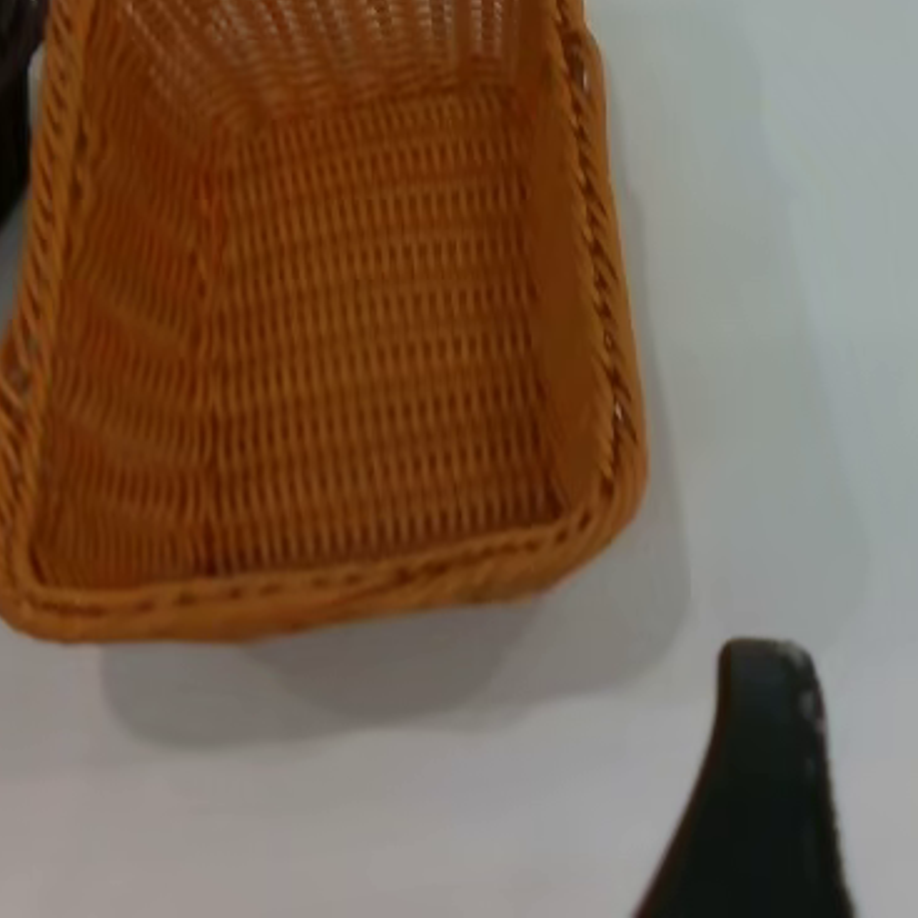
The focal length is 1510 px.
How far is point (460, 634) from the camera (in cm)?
50.2
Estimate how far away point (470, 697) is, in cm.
49.0
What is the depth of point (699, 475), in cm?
52.5
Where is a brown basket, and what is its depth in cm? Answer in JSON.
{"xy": [313, 270], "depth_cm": 58.5}
